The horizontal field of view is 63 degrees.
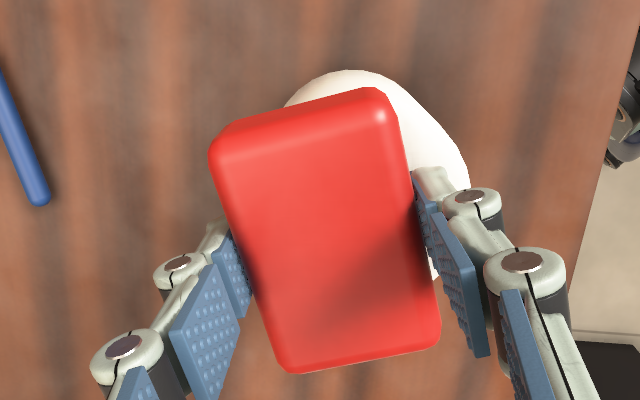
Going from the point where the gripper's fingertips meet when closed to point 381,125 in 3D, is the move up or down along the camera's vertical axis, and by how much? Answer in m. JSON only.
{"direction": "up", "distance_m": 0.036}

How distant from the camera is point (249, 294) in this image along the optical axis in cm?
17.5

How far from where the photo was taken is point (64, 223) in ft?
1.005

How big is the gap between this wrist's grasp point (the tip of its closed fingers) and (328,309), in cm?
2.1

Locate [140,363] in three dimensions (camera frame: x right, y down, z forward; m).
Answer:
(-0.039, 0.035, 0.112)

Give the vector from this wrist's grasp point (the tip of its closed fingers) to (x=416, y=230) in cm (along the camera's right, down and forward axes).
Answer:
(2.7, -0.6, -0.7)

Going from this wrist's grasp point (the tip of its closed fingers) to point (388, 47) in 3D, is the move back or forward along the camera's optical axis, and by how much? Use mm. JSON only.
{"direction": "forward", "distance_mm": 95}

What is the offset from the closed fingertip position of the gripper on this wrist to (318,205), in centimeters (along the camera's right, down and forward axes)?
(-0.4, -1.3, -1.2)

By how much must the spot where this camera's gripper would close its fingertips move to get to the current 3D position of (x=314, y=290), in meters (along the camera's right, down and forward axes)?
(-0.005, 0.014, -0.002)

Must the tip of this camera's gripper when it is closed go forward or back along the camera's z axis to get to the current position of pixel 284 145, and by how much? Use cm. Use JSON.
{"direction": "back", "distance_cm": 1.8}

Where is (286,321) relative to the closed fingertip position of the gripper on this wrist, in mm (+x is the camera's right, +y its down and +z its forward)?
(-15, 25, 2)

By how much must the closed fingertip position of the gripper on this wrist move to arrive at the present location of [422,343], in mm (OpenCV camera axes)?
(31, 33, 4)

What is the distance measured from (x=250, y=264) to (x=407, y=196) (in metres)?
0.054

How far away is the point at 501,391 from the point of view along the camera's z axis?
1.108 feet

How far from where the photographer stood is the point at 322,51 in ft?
0.875

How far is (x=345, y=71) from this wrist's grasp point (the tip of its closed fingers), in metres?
0.117

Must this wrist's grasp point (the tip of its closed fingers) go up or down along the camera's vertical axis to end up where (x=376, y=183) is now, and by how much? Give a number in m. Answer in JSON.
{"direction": "up", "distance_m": 0.020}

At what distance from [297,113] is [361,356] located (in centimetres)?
8.4

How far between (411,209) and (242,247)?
5.4 cm

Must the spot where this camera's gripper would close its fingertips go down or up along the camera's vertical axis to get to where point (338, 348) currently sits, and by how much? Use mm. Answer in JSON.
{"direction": "down", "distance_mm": 35}
